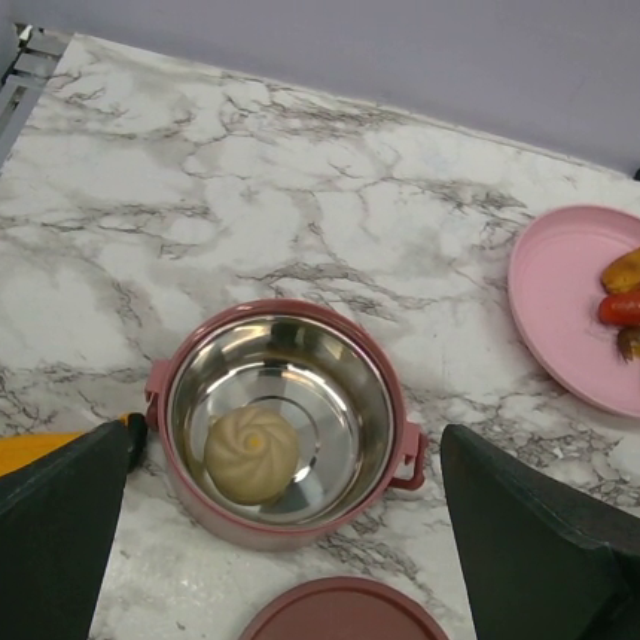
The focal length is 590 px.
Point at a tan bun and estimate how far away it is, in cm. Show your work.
Pixel: (253, 454)
Opposite edges: (250, 405), (250, 505)
Size in pixels = 505 − 405 = 100 px
Actual size ≈ 6.1 cm
Distance = focal length × actual size / size in pixels = 590 × 6.1 / 100 = 36.0 cm
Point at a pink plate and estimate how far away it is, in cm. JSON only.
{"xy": [558, 290], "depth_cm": 49.0}
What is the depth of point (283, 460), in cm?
35.5
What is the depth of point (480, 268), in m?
0.49
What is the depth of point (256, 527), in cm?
31.0
